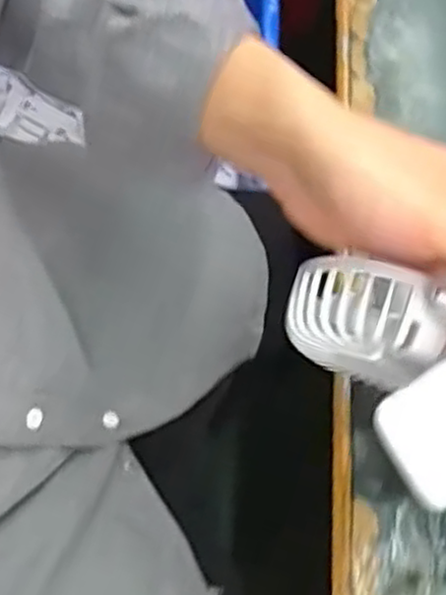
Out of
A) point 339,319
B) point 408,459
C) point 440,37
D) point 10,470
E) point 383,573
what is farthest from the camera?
point 440,37

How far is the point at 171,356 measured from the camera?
55.3 cm

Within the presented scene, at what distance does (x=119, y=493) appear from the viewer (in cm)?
51.9

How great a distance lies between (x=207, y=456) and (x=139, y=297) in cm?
16.4

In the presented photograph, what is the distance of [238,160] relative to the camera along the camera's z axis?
0.329 m

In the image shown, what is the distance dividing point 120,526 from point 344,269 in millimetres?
275

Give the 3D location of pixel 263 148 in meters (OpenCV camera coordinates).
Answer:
(0.018, -0.065, 0.314)

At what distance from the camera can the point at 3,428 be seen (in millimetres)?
453

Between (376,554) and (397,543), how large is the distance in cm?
1.2

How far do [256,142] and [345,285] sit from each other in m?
0.074

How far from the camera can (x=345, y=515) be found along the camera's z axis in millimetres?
405

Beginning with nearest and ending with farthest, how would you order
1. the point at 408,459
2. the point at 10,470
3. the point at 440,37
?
the point at 408,459 → the point at 10,470 → the point at 440,37

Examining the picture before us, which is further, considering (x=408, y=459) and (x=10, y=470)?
(x=10, y=470)

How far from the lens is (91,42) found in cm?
34.3

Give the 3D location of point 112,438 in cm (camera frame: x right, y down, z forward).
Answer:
(-7.2, 9.2, 52.0)

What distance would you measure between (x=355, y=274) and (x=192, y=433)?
0.318 metres

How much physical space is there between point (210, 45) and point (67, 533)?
1.083 ft

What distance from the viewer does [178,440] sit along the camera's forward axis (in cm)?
59.1

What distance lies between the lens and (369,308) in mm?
318

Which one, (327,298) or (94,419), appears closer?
(327,298)

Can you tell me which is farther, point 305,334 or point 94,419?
point 94,419

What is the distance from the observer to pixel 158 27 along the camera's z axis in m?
0.318

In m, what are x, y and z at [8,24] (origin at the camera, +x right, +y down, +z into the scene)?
(-0.109, -0.140, 0.373)
